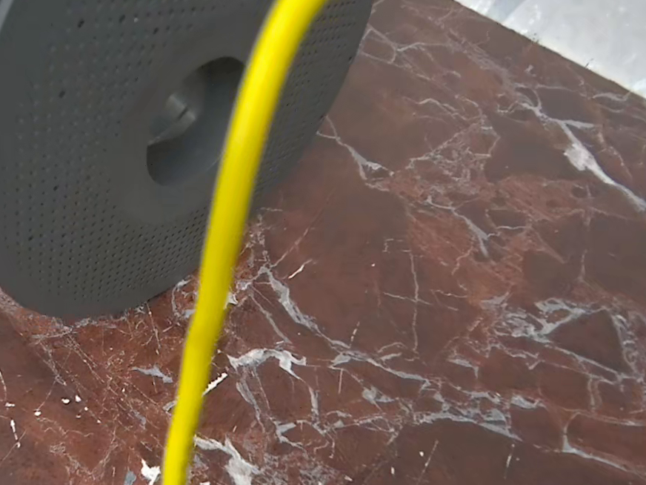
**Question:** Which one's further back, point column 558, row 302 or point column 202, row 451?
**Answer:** point column 558, row 302

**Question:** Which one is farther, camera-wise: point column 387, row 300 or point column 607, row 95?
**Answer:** point column 607, row 95

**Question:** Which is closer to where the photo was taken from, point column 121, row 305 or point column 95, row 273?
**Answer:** point column 95, row 273

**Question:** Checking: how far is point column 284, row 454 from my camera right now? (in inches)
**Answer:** approx. 9.5 inches

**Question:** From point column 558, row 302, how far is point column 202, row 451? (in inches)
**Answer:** approx. 9.2 inches

